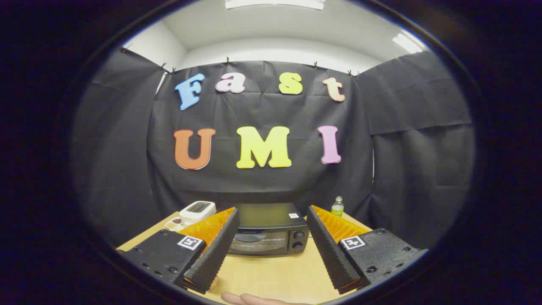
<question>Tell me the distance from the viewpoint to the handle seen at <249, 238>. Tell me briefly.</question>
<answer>Roughly 32 cm.</answer>
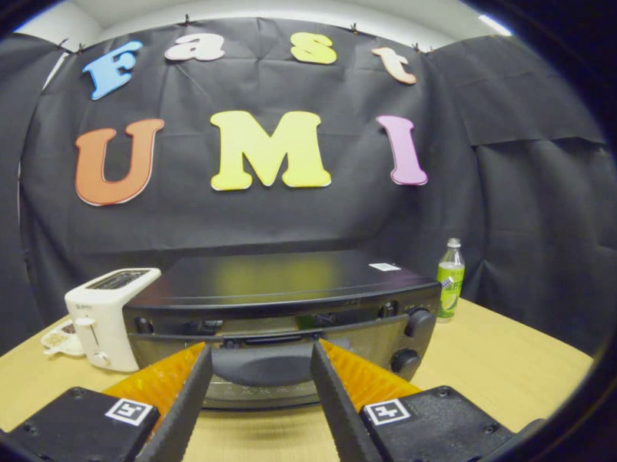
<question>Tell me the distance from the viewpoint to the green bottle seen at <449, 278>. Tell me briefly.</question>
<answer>Roughly 45 cm.</answer>
